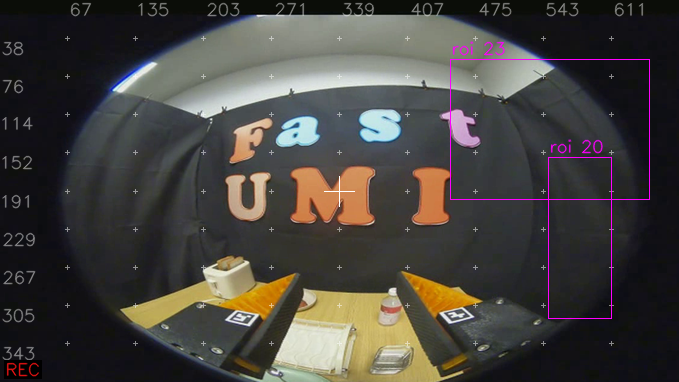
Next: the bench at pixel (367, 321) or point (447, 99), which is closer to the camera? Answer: bench at pixel (367, 321)
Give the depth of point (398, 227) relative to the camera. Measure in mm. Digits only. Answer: 790
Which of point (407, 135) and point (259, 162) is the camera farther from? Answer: point (259, 162)
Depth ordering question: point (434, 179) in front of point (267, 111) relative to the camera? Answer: yes
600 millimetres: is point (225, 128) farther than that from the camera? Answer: yes
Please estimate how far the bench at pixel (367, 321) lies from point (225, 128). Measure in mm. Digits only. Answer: 1384
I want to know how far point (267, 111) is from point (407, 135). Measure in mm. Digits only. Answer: 772
